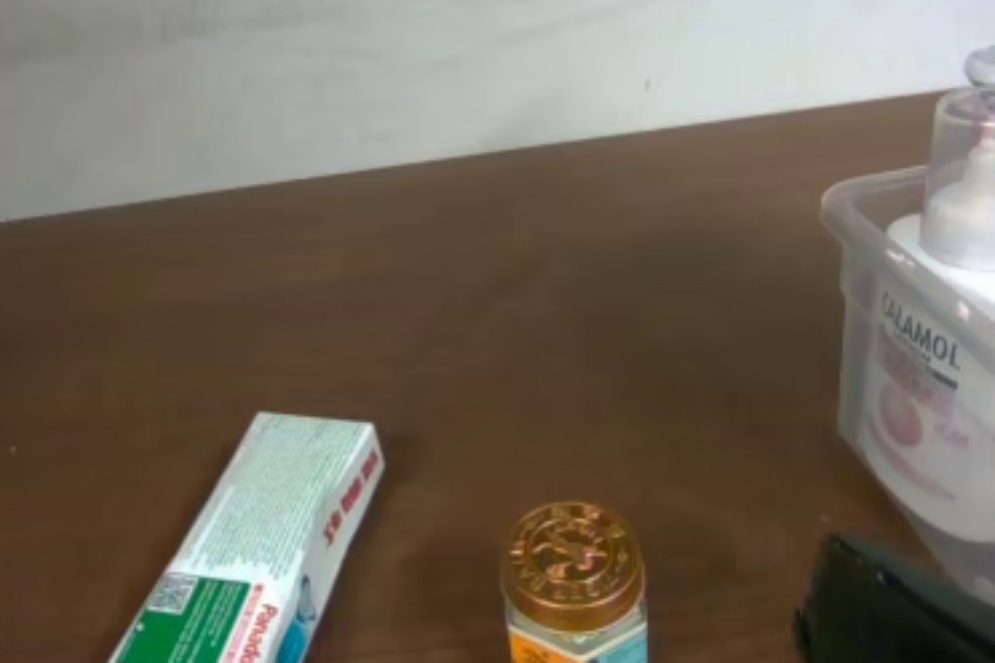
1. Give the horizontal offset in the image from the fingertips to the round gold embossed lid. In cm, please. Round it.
5 centimeters right
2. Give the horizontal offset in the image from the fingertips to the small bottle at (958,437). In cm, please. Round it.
17 centimeters right
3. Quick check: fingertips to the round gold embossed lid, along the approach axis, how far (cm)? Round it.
11 centimeters
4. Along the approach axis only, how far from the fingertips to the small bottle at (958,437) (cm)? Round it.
14 centimeters
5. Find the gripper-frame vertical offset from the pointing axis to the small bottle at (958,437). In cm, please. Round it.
8 centimeters down
